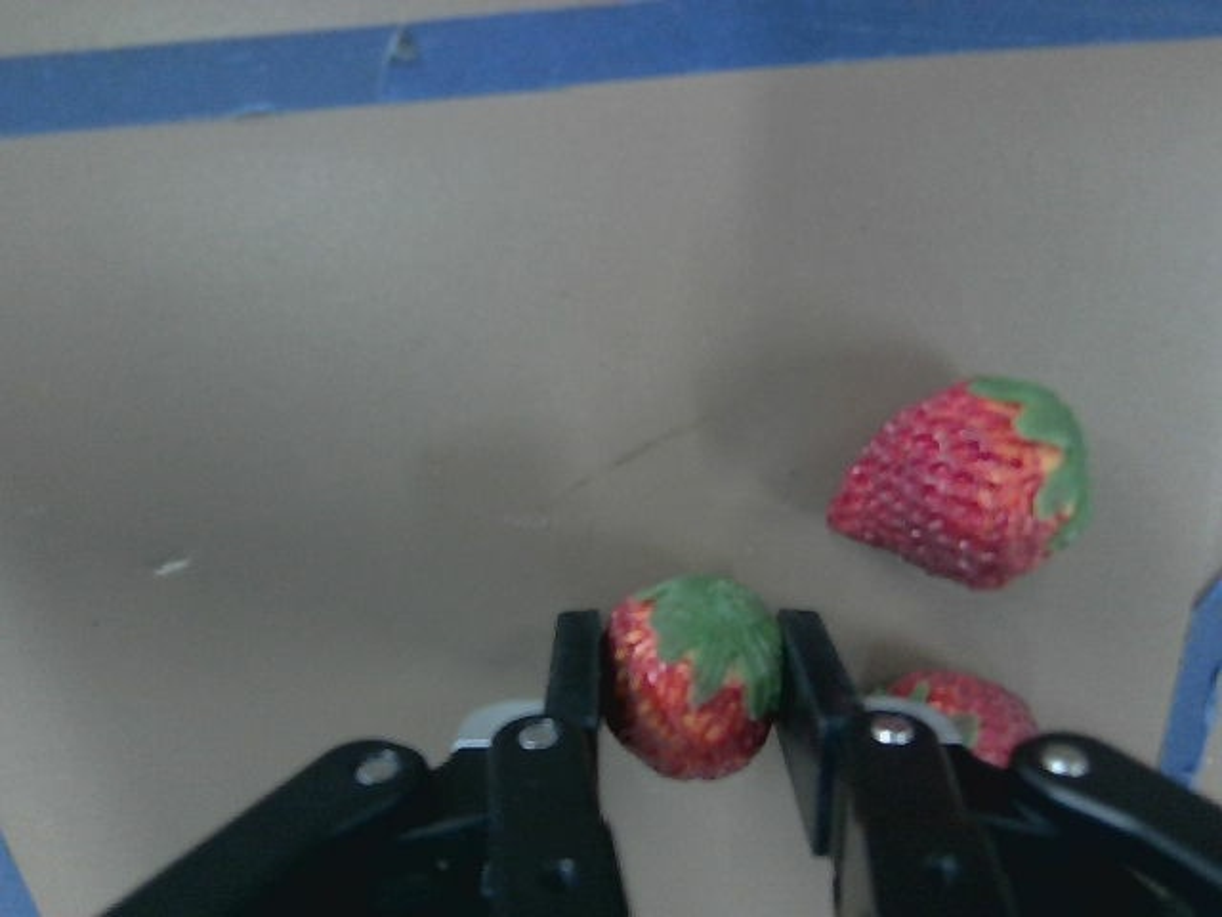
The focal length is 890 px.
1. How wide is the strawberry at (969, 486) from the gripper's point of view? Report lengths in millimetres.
31 millimetres
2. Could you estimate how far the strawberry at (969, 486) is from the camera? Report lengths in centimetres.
12.6 centimetres
